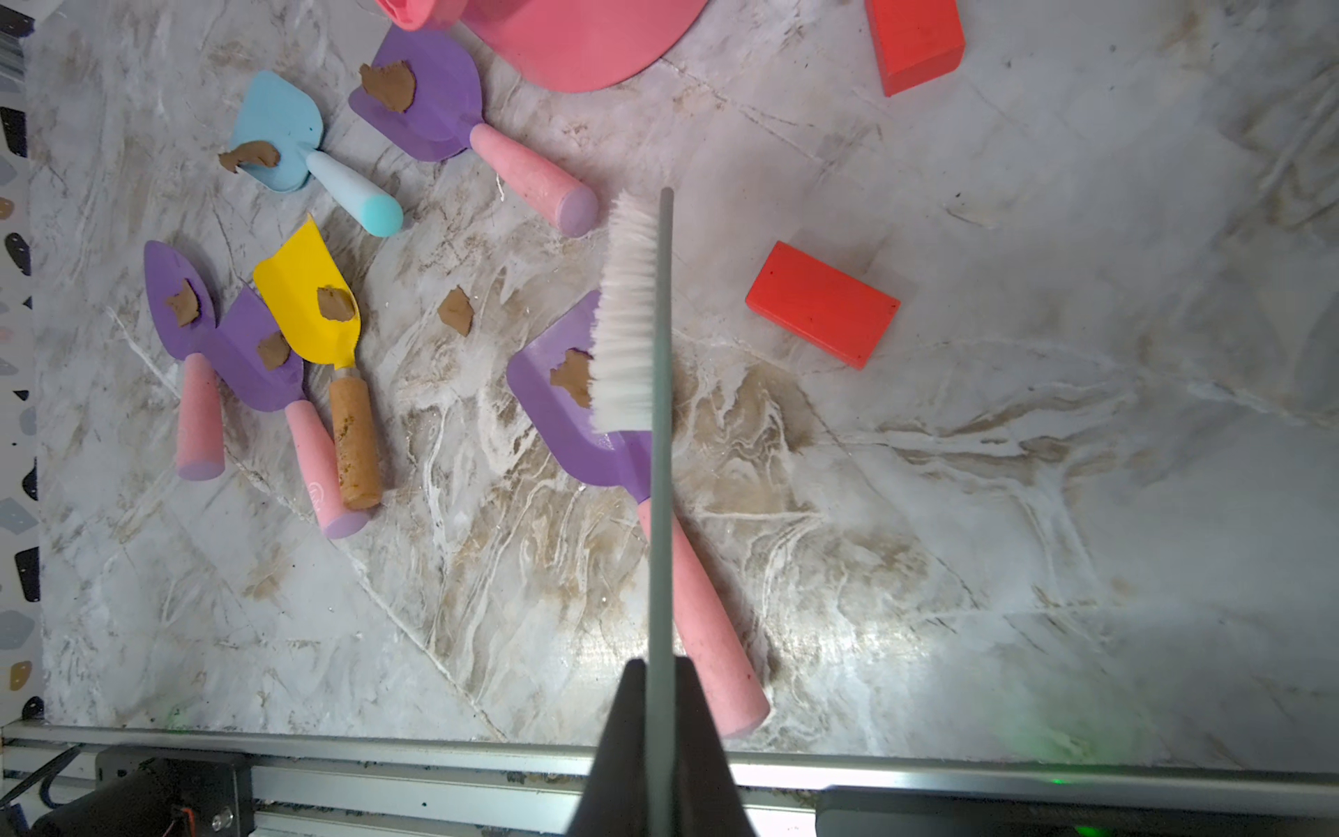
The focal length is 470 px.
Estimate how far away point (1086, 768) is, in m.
0.180
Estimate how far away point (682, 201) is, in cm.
24.7
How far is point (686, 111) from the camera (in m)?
0.248
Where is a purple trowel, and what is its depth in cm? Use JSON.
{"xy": [267, 390], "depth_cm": 35.0}
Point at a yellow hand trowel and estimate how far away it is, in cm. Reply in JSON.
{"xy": [300, 283], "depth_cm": 33.4}
